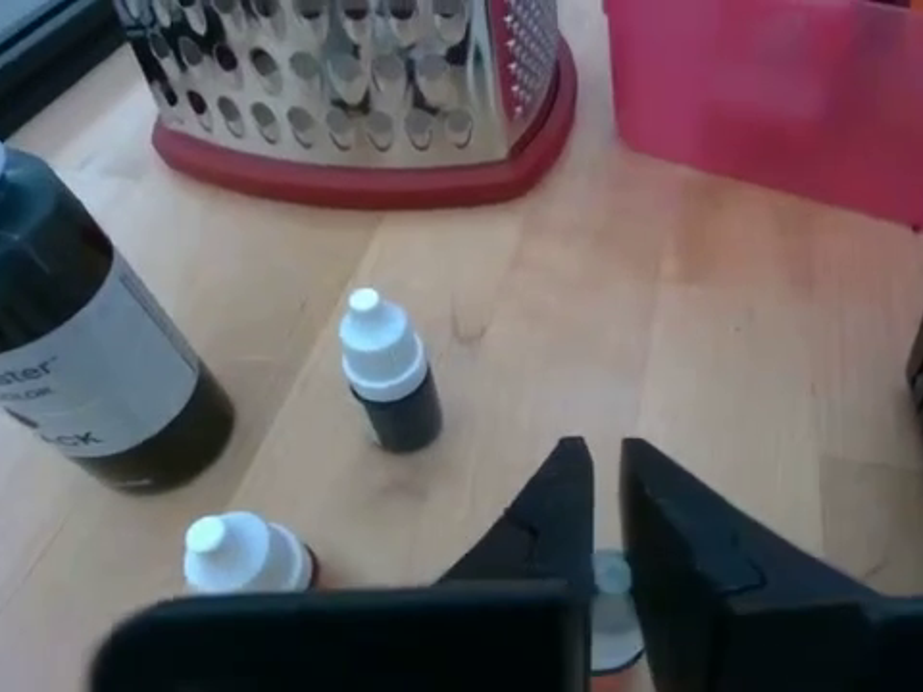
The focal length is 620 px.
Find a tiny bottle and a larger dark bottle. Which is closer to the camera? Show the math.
Tiny bottle: pixel (385, 366), depth ≈ 13.1 cm
Larger dark bottle: pixel (52, 335), depth ≈ 10.8 cm
Compare the depths: 10.8 < 13.1
Closer: larger dark bottle
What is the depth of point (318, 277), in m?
0.19
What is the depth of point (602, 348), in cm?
17.5
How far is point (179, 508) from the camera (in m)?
0.15
